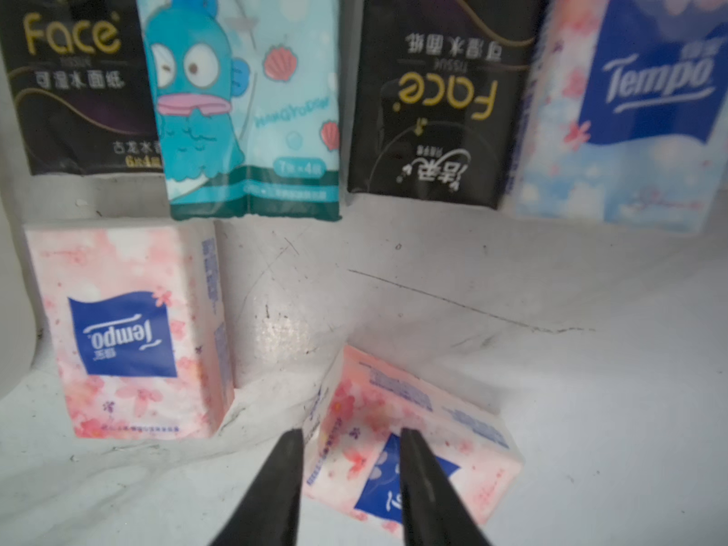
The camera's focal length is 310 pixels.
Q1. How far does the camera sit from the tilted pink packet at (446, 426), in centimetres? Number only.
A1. 10.1

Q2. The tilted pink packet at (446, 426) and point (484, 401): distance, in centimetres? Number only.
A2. 4.1

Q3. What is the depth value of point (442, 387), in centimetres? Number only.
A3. 13.2

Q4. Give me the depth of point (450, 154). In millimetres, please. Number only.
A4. 89

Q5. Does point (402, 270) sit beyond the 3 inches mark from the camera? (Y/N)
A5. Y

